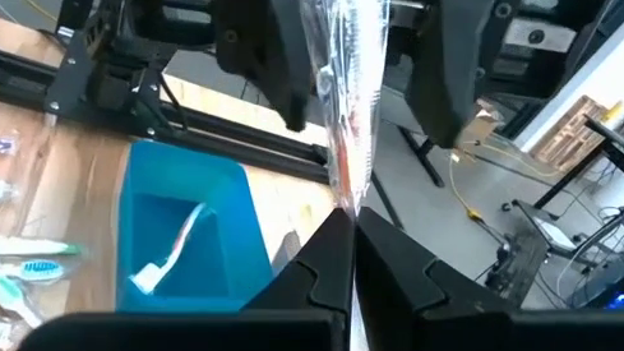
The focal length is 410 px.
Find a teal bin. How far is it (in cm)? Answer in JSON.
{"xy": [178, 178], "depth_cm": 46.6}
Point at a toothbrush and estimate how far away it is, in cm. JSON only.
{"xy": [147, 278], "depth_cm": 32.1}
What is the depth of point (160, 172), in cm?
45.4
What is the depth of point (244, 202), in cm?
45.5
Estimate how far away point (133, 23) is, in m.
0.161
